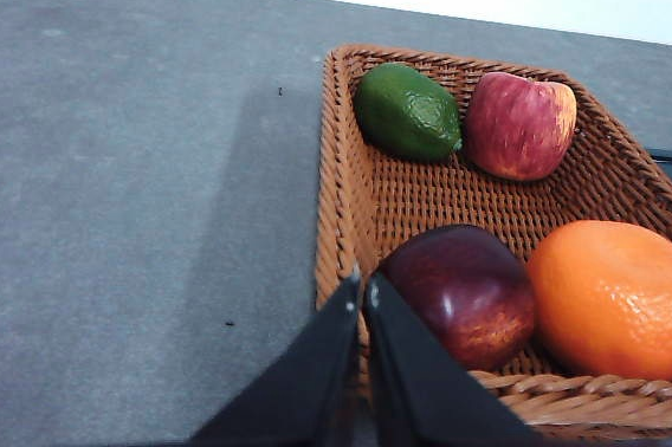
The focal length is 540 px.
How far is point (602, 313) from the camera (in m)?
0.212
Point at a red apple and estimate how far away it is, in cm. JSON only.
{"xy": [521, 118], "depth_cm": 33.5}
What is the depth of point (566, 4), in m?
0.736
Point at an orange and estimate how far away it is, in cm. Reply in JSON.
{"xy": [626, 305], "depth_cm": 21.0}
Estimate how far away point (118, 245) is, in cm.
28.6
